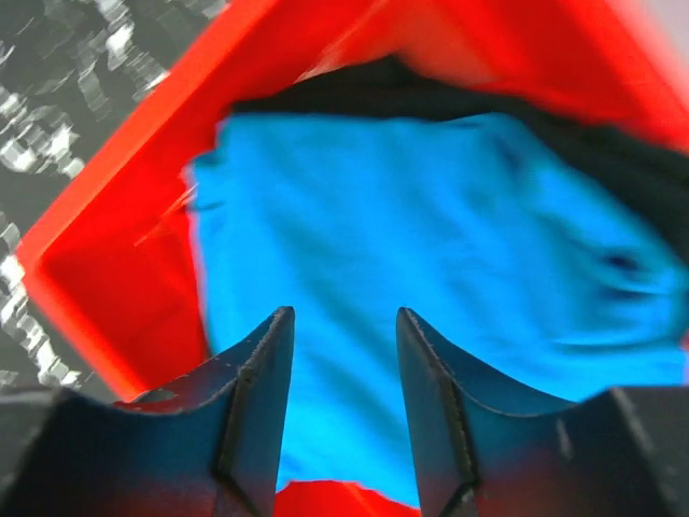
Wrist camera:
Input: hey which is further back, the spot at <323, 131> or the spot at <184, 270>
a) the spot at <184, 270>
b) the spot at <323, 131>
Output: a
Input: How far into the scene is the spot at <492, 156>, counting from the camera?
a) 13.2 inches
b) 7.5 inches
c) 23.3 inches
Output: b
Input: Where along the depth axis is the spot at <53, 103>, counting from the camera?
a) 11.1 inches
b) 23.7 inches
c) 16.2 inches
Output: a
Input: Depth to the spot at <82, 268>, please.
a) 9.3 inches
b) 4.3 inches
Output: a
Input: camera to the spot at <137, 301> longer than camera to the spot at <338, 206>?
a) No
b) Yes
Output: b
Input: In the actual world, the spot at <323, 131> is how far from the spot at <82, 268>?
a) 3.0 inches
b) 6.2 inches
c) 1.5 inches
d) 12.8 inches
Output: b
